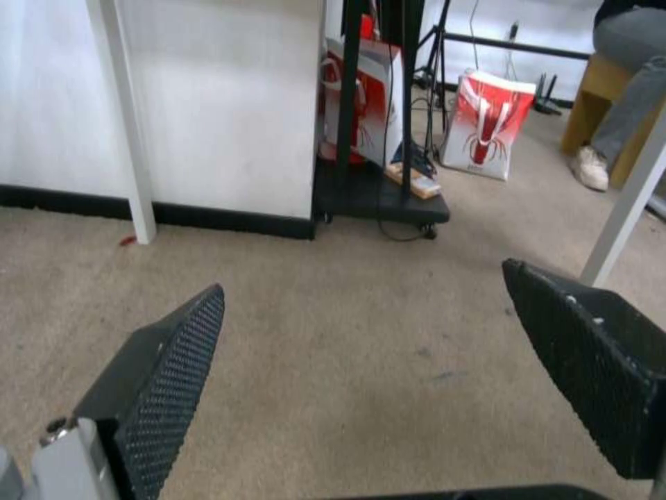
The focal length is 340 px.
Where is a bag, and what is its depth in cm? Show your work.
Location: (493, 105)
Opposite edges: (453, 116), (518, 132)
Span in pixels = sqrt((518 - 453)**2 + (132 - 116)**2) = 67 px
True span ~ 26.4 cm
Distance from the camera = focal length * true span / span in pixels = 340 * 26.4 / 67 = 134.0 cm
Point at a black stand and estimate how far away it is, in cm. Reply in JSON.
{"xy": [359, 192], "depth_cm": 104.5}
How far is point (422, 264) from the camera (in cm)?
95.3
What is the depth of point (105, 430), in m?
0.066
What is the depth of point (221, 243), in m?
0.912
